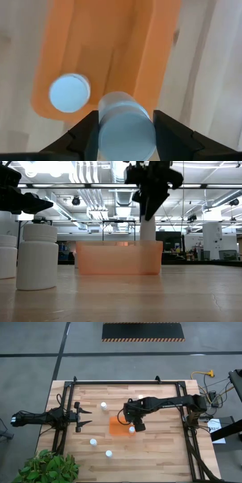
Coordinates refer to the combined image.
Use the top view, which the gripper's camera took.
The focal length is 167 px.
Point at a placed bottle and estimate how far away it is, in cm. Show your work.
Pixel: (69, 92)
Edges: (49, 93), (90, 93)
Size in pixels = 90 − 49 = 41 px
Actual size ≈ 3.7 cm
Distance = focal length × actual size / size in pixels = 167 × 3.7 / 41 = 15.1 cm
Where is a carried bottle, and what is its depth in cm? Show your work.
Pixel: (125, 136)
Edges: (100, 129), (154, 129)
Size in pixels = 154 − 100 = 54 px
Actual size ≈ 3.1 cm
Distance = focal length × actual size / size in pixels = 167 × 3.1 / 54 = 9.6 cm
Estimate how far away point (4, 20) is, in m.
0.212
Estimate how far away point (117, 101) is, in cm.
10.8
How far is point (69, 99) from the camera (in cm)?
15.7
